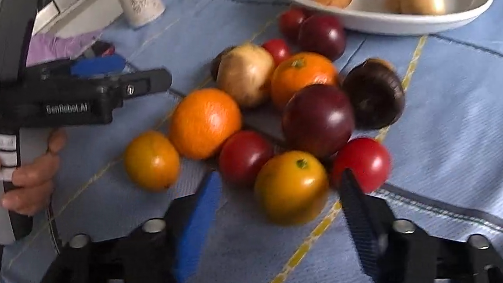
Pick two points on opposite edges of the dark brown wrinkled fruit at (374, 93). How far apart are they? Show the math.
Actual size ≈ 4.1 cm
Edges: (363, 62), (387, 126)
Size in the image = √((387 - 363)² + (126 - 62)²) = 68 px
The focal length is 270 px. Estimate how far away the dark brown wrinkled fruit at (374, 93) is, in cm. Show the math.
Depth = focal length · actual size / size in the image = 270 · 4.1 / 68 = 16.3 cm
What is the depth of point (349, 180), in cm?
10.8
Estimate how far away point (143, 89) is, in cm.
16.7
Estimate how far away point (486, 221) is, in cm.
10.7
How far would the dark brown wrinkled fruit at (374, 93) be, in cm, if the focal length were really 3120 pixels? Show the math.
Depth = focal length · actual size / size in the image = 3120 · 4.1 / 68 = 188.1 cm
